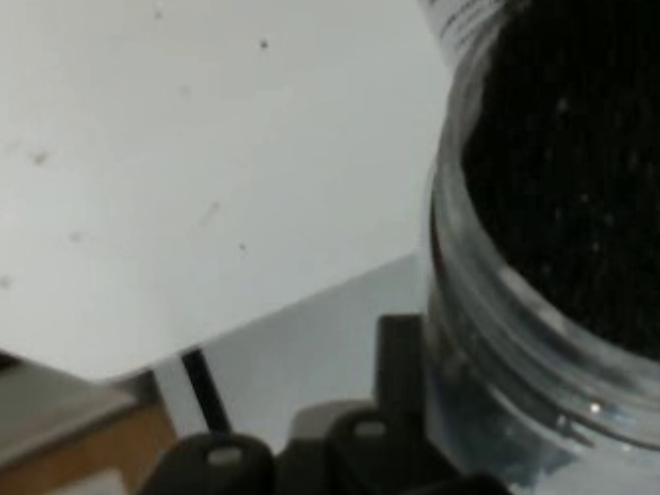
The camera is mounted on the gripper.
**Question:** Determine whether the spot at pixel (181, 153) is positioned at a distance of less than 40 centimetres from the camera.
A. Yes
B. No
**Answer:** B

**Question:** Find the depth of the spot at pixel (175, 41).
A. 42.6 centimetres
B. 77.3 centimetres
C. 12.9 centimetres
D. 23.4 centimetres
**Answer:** A

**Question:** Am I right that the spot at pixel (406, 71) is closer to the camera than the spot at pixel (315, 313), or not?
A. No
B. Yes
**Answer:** B

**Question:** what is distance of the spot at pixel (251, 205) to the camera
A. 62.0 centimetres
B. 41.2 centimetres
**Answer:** A

